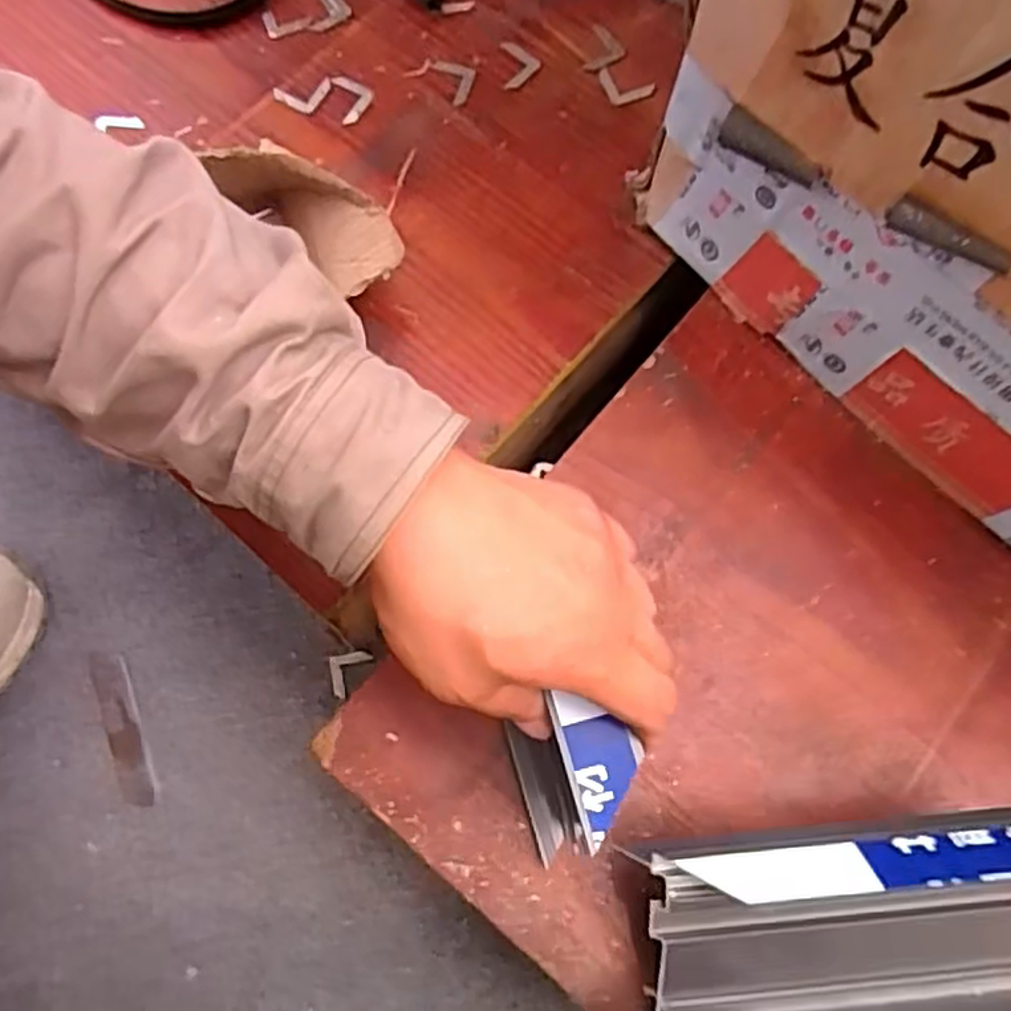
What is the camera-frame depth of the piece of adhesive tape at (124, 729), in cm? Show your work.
Edges: (104, 652), (143, 807)
True size parallel to the image plane: about 11.3 cm
Size in the image = sqrt((143 - 104)^2 + (807 - 652)^2) = 160 px
Focal length: about 830 px
Depth = focal length * true size / size in the image = 830 * 11.3 / 160 = 58.6 cm
